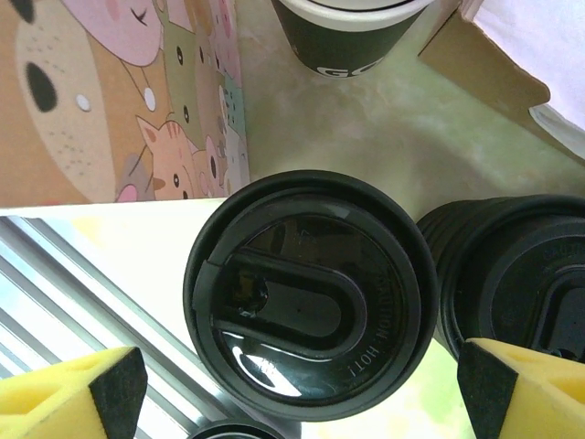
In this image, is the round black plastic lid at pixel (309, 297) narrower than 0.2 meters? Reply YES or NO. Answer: YES
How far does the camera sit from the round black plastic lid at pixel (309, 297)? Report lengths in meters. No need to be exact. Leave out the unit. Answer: 0.11
